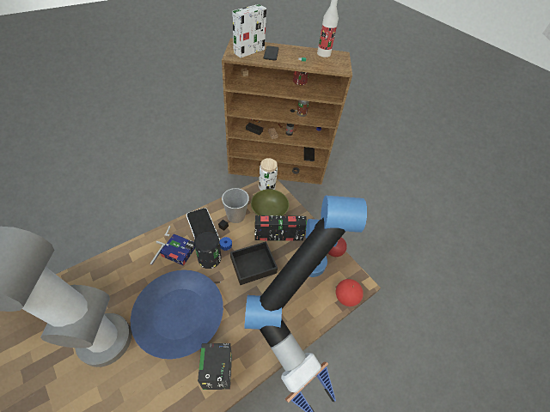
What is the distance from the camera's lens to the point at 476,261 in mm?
1955

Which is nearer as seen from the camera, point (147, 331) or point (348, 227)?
point (348, 227)

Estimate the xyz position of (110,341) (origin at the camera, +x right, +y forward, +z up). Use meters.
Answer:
(-0.412, 0.786, -0.339)

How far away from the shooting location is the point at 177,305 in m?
0.911

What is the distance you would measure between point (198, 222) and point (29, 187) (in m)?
1.656

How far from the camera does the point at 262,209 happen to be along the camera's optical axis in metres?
1.156

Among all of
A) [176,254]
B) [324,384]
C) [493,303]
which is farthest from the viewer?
[493,303]

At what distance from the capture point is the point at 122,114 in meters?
2.594

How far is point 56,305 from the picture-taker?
59.1cm

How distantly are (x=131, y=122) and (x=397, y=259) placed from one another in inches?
88.45

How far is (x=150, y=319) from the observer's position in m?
0.878

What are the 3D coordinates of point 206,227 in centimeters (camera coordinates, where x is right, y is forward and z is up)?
(-23.5, 108.1, -7.6)

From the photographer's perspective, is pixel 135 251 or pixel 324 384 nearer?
pixel 324 384

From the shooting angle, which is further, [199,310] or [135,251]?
[135,251]

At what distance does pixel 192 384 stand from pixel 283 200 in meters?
0.646

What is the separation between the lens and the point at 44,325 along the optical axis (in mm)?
852

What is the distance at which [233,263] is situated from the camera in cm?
98.9

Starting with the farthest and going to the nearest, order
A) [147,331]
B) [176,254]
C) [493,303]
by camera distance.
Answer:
[493,303] → [176,254] → [147,331]

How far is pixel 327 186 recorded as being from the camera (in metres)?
2.258

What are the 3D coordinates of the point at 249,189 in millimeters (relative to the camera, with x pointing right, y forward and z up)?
(-98, 1218, 65)

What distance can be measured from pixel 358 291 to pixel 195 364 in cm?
48.9

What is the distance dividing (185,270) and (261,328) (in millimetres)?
364

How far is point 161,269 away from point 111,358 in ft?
0.891
